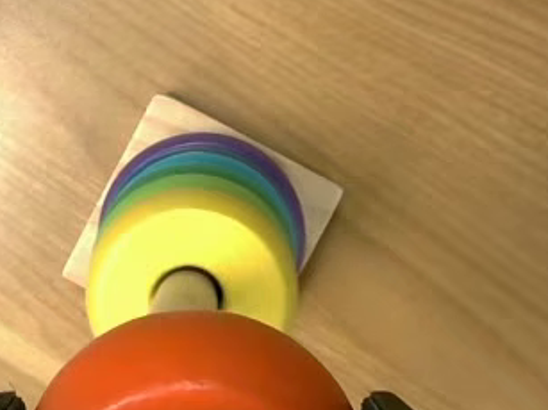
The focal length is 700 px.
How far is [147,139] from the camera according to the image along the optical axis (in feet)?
0.870

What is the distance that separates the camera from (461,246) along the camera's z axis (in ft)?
0.996

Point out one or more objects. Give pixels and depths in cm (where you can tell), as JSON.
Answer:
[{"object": "wooden peg", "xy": [186, 287], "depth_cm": 15.1}, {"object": "glossy reddish-orange ring", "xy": [193, 391]}]

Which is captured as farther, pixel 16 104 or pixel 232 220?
pixel 16 104

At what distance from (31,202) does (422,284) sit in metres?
0.169

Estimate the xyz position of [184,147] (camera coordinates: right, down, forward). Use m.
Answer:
(-0.032, -0.021, 0.243)

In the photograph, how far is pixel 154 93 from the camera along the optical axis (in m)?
0.285

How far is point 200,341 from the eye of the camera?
0.096 m

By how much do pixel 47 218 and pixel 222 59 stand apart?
10.0cm

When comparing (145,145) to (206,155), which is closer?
(206,155)

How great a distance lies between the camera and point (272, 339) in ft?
0.329

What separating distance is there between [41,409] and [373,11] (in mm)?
236

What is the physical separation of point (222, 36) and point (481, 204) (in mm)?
129

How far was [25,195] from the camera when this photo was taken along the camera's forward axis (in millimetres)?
284

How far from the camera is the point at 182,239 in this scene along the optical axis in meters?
0.159

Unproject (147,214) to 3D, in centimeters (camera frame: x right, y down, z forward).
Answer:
(-3.0, 0.2, 16.0)

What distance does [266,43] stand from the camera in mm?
287

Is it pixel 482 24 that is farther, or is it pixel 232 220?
pixel 482 24
